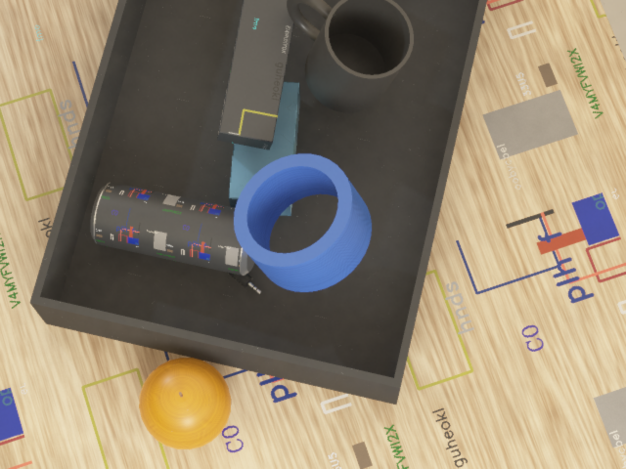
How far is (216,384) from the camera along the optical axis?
1.25 metres

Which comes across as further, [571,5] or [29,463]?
[571,5]

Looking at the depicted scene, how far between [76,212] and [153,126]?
10.9 cm

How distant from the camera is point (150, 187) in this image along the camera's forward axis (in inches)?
53.20

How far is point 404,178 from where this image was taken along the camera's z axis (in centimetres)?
135.1

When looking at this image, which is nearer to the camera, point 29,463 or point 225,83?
point 29,463

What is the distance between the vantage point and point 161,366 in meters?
1.26

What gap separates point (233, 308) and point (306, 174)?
0.14m

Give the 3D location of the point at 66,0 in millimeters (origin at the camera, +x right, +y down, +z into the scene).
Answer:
(-219, -208, 1404)

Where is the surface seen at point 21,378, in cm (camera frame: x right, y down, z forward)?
(-24.2, 11.9, 130.9)

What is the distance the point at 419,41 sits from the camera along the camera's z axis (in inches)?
54.57

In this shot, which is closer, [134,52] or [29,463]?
[29,463]

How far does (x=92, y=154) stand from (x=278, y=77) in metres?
0.17

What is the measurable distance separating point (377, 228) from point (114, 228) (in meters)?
0.22

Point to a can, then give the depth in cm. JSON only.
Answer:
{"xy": [168, 228], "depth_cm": 128.1}

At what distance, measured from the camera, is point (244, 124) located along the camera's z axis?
4.208ft

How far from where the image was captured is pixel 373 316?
1318 mm

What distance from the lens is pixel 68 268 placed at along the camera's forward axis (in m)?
1.33
